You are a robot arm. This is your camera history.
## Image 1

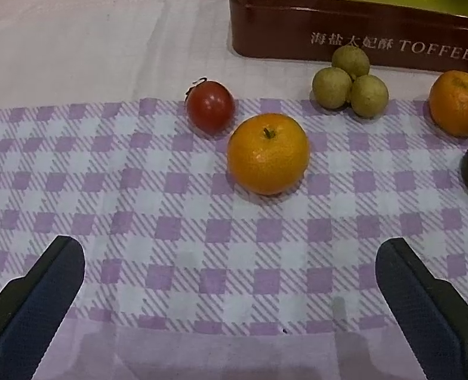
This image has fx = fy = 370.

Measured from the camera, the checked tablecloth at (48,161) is 20.9 centimetres away.
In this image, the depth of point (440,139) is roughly 20.4 centimetres.
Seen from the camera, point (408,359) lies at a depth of 15.0 centimetres.
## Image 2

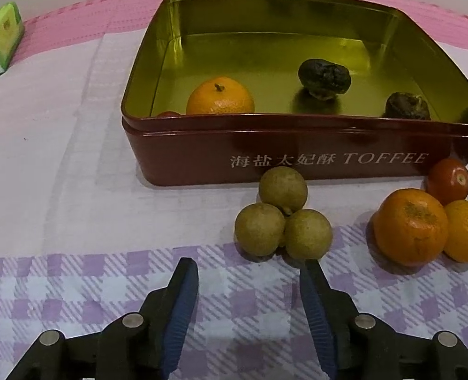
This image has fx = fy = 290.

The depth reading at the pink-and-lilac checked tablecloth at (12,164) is 17.4 centimetres.
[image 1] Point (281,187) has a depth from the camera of 17.9 centimetres.
